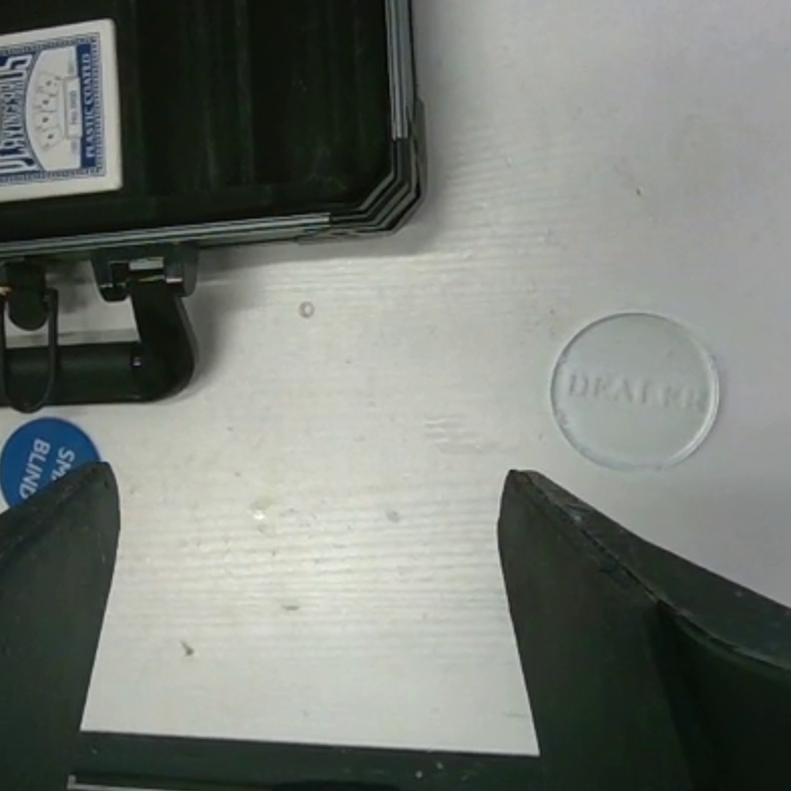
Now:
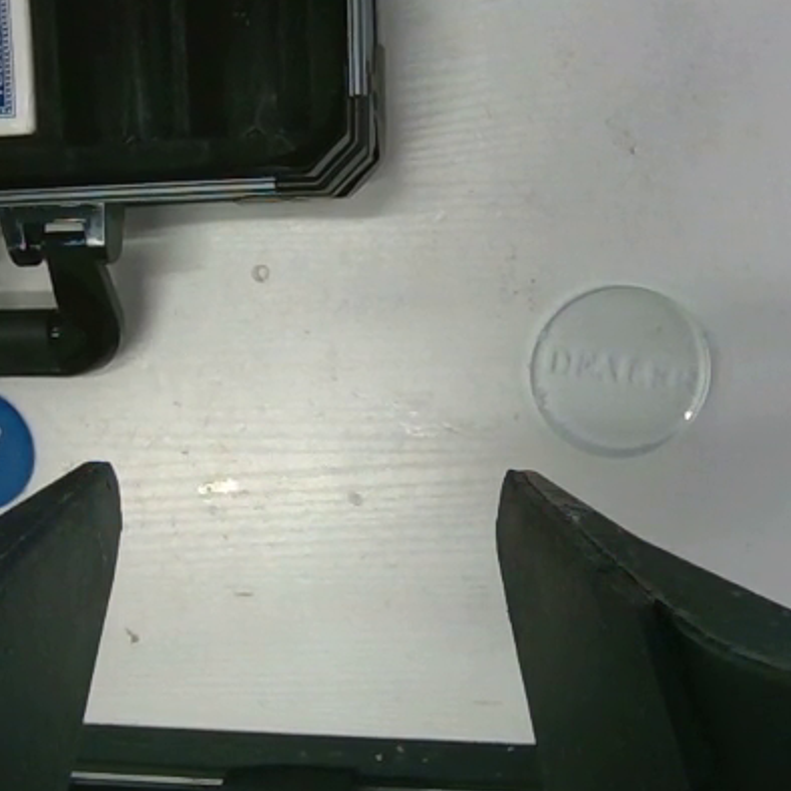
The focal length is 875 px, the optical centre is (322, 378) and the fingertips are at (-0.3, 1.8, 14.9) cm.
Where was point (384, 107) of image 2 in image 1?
[424, 152]
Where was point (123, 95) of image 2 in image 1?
[196, 156]
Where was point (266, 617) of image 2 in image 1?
[311, 631]
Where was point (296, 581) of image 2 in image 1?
[339, 595]
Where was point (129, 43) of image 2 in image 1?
[202, 110]
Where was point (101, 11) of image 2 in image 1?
[179, 83]
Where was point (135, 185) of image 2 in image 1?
[207, 225]
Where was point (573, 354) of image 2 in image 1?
[590, 377]
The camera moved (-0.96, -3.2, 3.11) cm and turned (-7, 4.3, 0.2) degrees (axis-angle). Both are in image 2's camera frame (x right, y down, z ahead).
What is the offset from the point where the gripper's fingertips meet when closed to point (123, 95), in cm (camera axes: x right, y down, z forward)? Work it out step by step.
Same point in image 1: (196, 156)
Lens distortion: small
With the camera's turn undone = (196, 156) rotated by (7, -4.3, -0.2) degrees = (121, 34)
Parallax in y = 34 − 95 = -61 px
Pixels from centre = 34 − 378 = -344 px
Depth = (focal length × move down − pixels from centre × move ahead) / parallax = (875 × (-3.2) − (-344) × 3.11) / (-61) = (-2800 − (-1069.84)) / (-61) = -1730.16 / (-61) = 28.4 cm
Right of the camera = (x − centre x) × depth / focal length = (123 − 322) × 28.4 / 875 = -6.5 cm
Down from the camera = (y − centre y) × depth / focal length = (95 − 378) × 28.4 / 875 = -9.2 cm
Offset = (right, down, depth) − fingertips = (-6.5, -9.2, 28.4) − (-0.3, 1.8, 14.9) = (-6.2, -11.0, 13.5) cm
Between the fingers? no
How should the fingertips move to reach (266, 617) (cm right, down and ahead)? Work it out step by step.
Same point in image 1: (311, 631)
Lens distortion: small
With the camera's turn undone = (311, 631) rotated by (7, -4.3, -0.2) degrees = (247, 519)
Parallax in y = 519 − 617 = -98 px
Pixels from centre = 519 − 378 = 141 px
Depth = (focal length × move down − pixels from centre × move ahead) / parallax = (875 × (-3.2) − 141 × 3.11) / (-98) = (-2800 − 438.51) / (-98) = -3238.51 / (-98) = 33.0 cm
Right of the camera = (x − centre x) × depth / focal length = (266 − 322) × 33.0 / 875 = -2.1 cm
Down from the camera = (y − centre y) × depth / focal length = (617 − 378) × 33.0 / 875 = 9.0 cm
Offset = (right, down, depth) − fingertips = (-2.1, 9.0, 33.0) − (-0.3, 1.8, 14.9) = (-1.8, 7.2, 18.1) cm
Between the fingers? no
